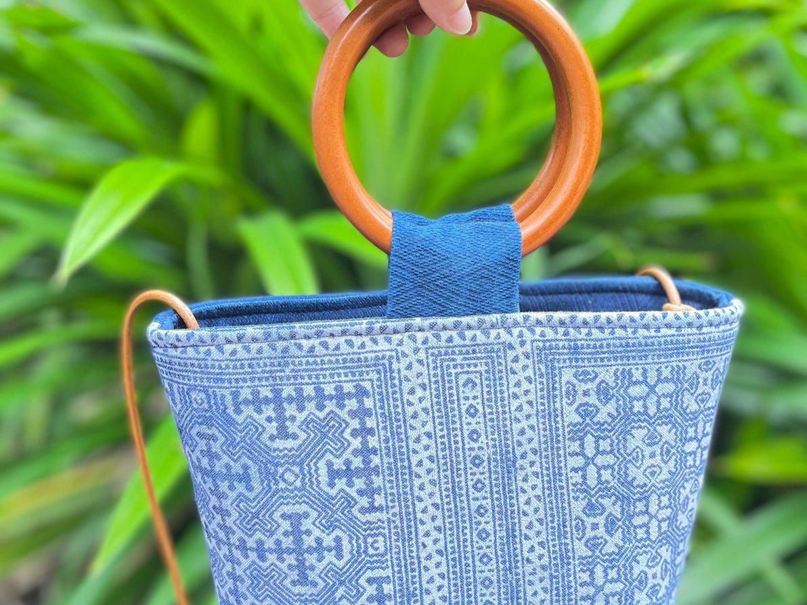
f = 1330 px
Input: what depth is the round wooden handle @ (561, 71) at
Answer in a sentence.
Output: Along the camera's viewing axis, the round wooden handle @ (561, 71) is 51.1 centimeters out.
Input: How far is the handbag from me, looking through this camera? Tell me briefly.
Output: The handbag appears at a camera distance of 50.5 centimeters.
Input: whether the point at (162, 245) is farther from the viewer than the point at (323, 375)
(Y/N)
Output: Y.
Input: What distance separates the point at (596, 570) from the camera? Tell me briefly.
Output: The scene depth at the point at (596, 570) is 53.3 centimeters.
